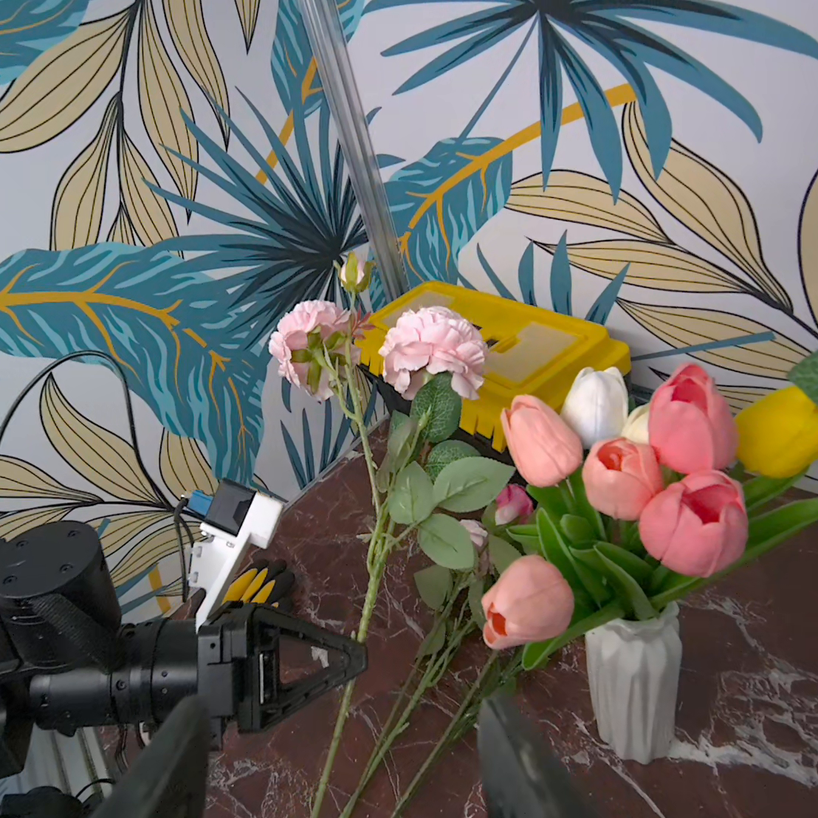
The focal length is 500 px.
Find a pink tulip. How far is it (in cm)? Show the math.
Location: (694, 514)
Edge pixels: (674, 483), (721, 569)
Apparent size = √((721 - 674)² + (569 - 483)²) = 98 px
Physical size ≈ 3.9 cm
Depth = focal length · physical size / apparent size = 500 · 3.9 / 98 = 19.9 cm
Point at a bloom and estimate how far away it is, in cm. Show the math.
Location: (526, 604)
Edge pixels: (483, 609), (570, 590)
Apparent size = √((570 - 483)² + (609 - 590)²) = 89 px
Physical size ≈ 3.9 cm
Depth = focal length · physical size / apparent size = 500 · 3.9 / 89 = 21.9 cm
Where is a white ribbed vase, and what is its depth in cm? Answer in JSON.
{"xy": [635, 650], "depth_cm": 32.4}
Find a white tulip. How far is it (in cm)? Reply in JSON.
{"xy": [596, 404], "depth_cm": 26.6}
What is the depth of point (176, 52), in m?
0.588
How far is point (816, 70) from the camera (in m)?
0.388
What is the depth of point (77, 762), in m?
0.588
